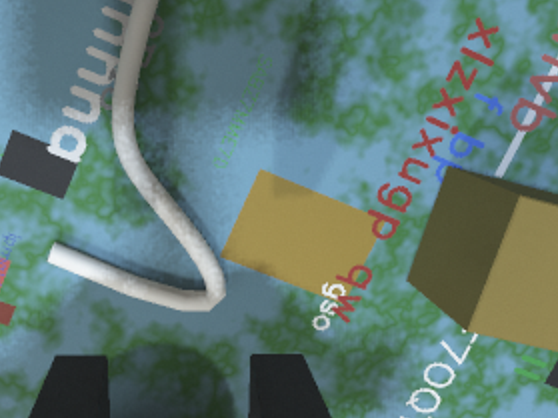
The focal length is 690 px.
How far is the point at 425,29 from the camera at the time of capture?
6.63 inches

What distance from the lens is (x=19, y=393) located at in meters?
0.167

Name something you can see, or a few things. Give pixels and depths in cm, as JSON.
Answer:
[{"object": "block", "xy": [525, 263], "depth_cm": 15.5}]

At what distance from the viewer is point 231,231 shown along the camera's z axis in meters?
0.169

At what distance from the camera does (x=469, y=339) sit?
0.636 ft

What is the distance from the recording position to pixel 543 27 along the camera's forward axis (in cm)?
17.6

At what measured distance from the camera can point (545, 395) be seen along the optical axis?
0.671ft

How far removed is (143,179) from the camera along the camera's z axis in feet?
0.510
